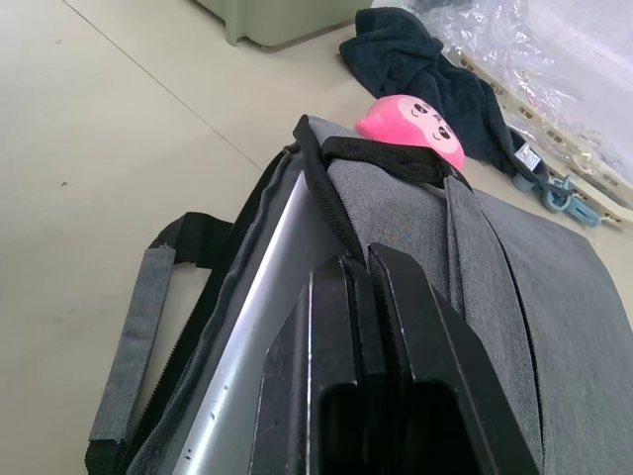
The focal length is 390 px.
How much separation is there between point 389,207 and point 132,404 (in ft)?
0.456

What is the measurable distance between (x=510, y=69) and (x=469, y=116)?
0.338 ft

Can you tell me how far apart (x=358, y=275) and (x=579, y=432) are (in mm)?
90

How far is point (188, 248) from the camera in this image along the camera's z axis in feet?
0.738

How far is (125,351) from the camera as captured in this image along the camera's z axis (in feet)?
0.602

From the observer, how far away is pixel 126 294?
0.204m

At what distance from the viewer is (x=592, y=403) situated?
4.97 inches

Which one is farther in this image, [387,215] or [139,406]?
[139,406]

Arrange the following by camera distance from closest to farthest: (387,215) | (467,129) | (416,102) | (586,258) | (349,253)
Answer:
(349,253)
(387,215)
(586,258)
(416,102)
(467,129)

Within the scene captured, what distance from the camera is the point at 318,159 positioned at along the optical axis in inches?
5.29

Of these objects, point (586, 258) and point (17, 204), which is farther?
point (586, 258)

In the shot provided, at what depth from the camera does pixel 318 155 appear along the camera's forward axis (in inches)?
5.39

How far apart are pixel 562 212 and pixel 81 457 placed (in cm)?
47.4

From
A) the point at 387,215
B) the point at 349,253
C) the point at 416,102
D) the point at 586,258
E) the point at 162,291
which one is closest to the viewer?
the point at 349,253

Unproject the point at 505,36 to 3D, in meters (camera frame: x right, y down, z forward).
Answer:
(0.243, -0.256, 0.490)

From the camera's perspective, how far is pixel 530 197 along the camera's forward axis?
42.5cm

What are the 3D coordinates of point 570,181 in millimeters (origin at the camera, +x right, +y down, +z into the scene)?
(287, -62, 433)

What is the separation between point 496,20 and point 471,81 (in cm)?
14.0

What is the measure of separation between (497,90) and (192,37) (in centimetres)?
33.9

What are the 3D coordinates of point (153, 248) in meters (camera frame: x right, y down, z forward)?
(-0.090, 0.007, 0.216)

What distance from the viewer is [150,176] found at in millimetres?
260

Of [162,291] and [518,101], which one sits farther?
[518,101]

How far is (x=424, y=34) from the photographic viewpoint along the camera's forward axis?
17.09 inches
